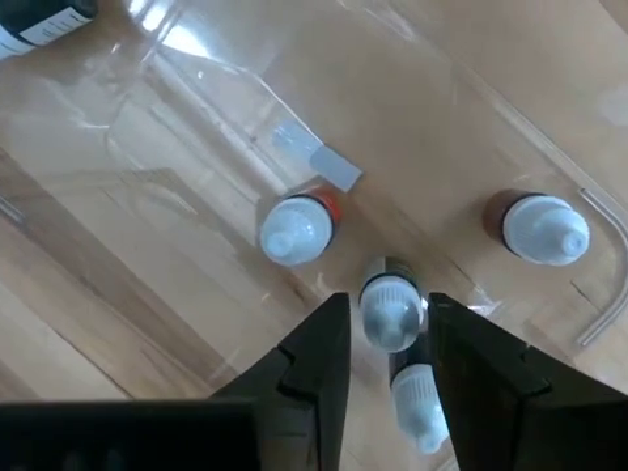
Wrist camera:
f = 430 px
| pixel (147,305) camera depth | 17 centimeters |
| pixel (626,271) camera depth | 13 centimeters |
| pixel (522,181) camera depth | 14 centimeters |
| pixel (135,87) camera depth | 15 centimeters |
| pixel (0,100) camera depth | 17 centimeters |
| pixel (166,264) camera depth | 16 centimeters |
